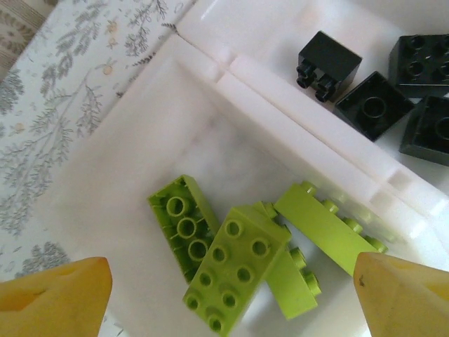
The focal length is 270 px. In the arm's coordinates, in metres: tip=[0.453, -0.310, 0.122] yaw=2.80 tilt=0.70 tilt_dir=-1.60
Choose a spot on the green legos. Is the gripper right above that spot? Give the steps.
Green legos: at (235, 274)
Where the gripper would land: (254, 256)
Gap right in the image ≈ -0.011 m
Gap up in the image ≈ -0.008 m
Image right, in the arm's axes = (cos(yaw), sin(yaw)) = (cos(2.80), sin(2.80)) = (-0.942, 0.335)
Image up, in the arm's axes = (-sin(yaw), cos(yaw)) = (-0.335, -0.942)
Move = gap right * image right + gap up * image up = -0.011 * (-0.942, 0.335) + (-0.008) * (-0.335, -0.942) = (0.013, 0.004) m
Target = tip + move = (0.453, -0.310) + (0.013, 0.004) = (0.466, -0.306) m
Length of the move = sqrt(0.013^2 + 0.004^2) = 0.014 m
Lined up (within 0.02 m)? 0.014 < 0.02, so yes
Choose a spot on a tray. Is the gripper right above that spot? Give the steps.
Tray: at (309, 140)
Where the gripper would land: (254, 256)
Gap right in the image ≈ 0.028 m
Gap up in the image ≈ 0.048 m
Image right, in the arm's axes = (cos(yaw), sin(yaw)) = (cos(2.80), sin(2.80)) = (-0.942, 0.335)
Image up, in the arm's axes = (-sin(yaw), cos(yaw)) = (-0.335, -0.942)
Move = gap right * image right + gap up * image up = 0.028 * (-0.942, 0.335) + 0.048 * (-0.335, -0.942) = (-0.042, -0.036) m
Target = tip + move = (0.453, -0.310) + (-0.042, -0.036) = (0.411, -0.346) m
Length of the move = sqrt((-0.042)^2 + (-0.036)^2) = 0.055 m
Lined up (within 0.02 m)? 0.055 >= 0.02, so no
